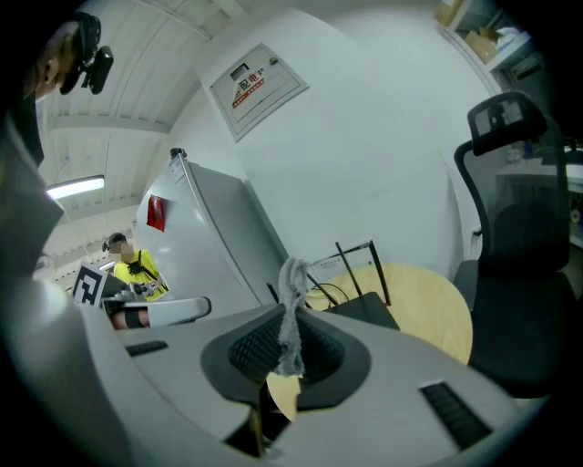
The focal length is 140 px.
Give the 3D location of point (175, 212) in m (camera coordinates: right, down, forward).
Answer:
(-0.496, -0.078, 0.485)

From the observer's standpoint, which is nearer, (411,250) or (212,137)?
(411,250)

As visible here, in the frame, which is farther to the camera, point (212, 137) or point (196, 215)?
point (212, 137)

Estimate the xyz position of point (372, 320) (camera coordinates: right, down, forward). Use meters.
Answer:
(0.198, 0.219, 0.273)

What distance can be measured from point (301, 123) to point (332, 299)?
2.498ft

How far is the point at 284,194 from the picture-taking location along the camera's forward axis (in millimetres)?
685

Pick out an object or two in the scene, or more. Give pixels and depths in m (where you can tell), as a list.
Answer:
- small grey cloth [291,315]: 0.098 m
- table [427,306]
- router [363,309]: 0.319 m

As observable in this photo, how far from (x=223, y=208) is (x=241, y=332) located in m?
0.658

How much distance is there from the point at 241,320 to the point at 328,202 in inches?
24.38

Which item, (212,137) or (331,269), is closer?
(331,269)

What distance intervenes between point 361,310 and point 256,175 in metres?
0.753

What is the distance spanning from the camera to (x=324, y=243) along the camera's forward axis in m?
0.679

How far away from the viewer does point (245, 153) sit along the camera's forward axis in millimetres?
699

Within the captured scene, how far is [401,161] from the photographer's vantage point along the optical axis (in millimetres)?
472

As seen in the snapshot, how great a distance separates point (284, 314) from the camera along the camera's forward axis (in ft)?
0.322

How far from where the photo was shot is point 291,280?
0.118m

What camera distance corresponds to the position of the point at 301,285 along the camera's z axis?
4.47 inches

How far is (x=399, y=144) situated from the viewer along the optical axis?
0.454 metres
